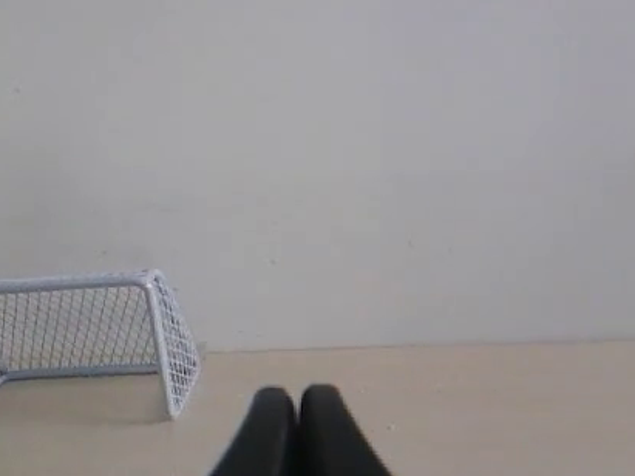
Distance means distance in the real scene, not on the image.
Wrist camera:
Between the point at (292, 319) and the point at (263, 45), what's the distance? roughly 25.7 centimeters
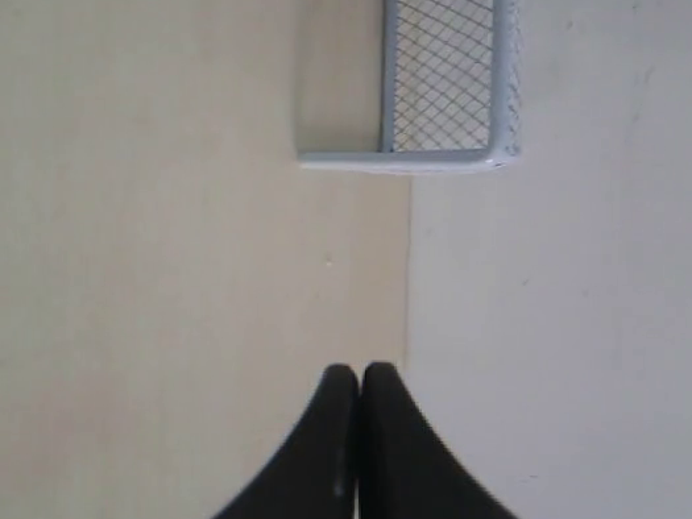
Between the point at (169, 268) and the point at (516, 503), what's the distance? roughly 29.8 centimeters
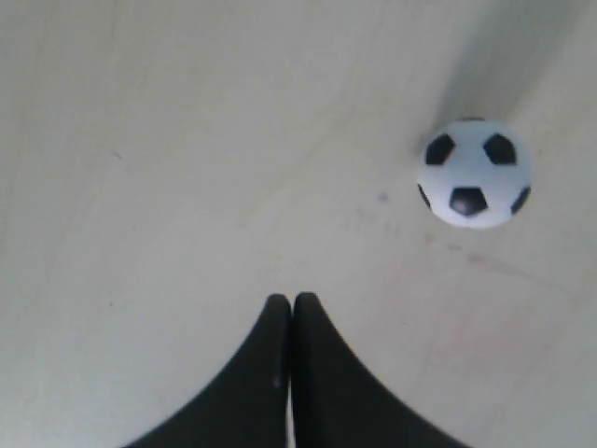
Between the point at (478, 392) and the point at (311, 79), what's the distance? roughly 16.6 centimeters
